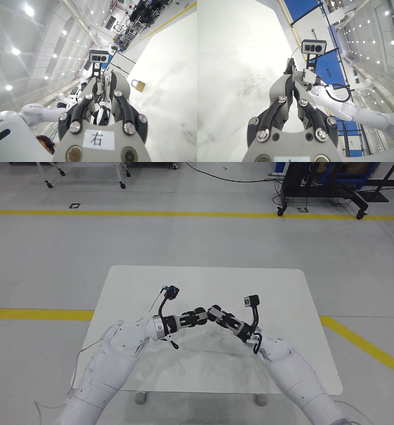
Depth order question: does pixel (x=231, y=160) come after pixel (x=350, y=3) going away from the camera?
No
Camera distance of pixel (x=311, y=33)?
2.60 meters
Estimate, in the real 3D scene, the distance from pixel (x=231, y=160) to pixel (x=277, y=45).
0.49 meters
